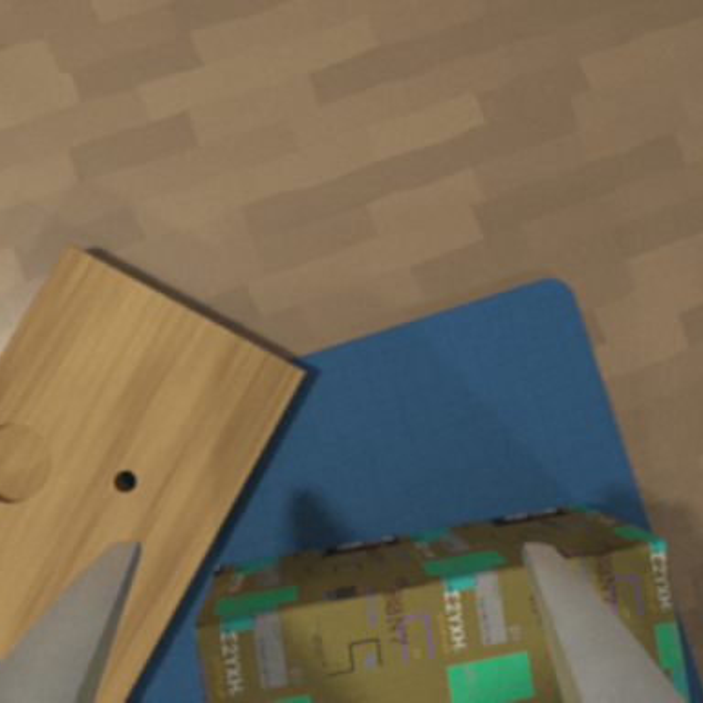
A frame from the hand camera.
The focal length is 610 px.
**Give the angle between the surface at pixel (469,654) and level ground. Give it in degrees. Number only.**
0

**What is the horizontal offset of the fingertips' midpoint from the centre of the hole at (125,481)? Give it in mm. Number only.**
66

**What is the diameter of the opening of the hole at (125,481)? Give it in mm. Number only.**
8

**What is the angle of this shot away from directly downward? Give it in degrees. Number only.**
6

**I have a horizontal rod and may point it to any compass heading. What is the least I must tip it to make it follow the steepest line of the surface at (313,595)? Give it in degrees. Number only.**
89

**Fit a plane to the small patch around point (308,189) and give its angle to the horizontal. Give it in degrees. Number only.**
0

